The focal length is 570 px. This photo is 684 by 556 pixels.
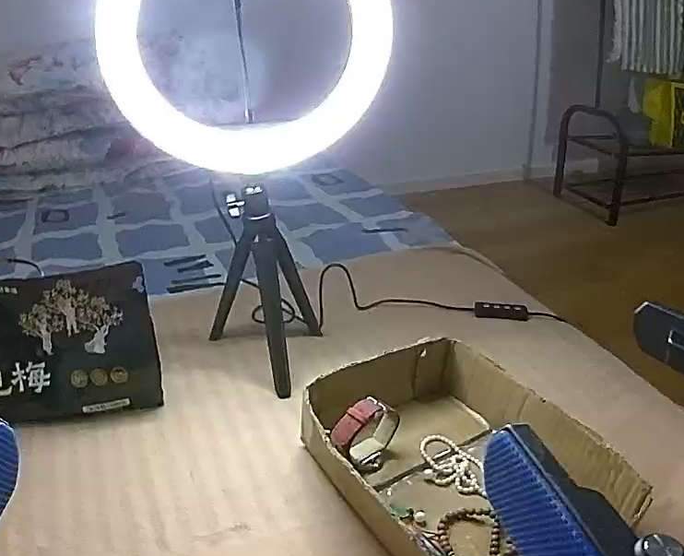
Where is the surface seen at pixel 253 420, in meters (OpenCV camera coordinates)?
(-0.081, 0.134, 0.518)

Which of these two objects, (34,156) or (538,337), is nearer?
(538,337)

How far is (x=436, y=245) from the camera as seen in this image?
0.899 m

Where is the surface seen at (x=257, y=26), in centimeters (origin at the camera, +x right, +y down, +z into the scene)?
(-6.9, -22.3, 46.6)

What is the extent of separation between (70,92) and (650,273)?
1681mm

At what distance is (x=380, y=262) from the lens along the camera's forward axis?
839 mm

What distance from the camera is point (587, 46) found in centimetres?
226.5

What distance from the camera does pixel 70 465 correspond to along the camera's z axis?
442 mm

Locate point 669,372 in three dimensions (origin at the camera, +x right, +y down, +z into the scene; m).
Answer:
(0.775, 0.220, 1.157)

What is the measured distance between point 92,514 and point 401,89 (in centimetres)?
184.4

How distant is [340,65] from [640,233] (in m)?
1.769

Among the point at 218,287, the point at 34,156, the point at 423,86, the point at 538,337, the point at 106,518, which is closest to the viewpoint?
the point at 106,518

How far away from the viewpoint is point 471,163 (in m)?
2.242

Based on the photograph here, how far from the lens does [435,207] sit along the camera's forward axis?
6.739 ft

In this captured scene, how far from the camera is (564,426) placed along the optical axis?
43.5cm

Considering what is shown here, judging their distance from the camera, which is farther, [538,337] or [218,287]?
[218,287]

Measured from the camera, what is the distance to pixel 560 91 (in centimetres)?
229.3

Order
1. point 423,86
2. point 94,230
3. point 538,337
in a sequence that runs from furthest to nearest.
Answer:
point 423,86, point 94,230, point 538,337

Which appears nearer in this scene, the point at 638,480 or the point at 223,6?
the point at 638,480

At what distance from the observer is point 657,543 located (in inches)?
2.89

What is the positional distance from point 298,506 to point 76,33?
4.855 ft

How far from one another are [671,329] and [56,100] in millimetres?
1211

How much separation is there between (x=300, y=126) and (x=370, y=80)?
0.253ft
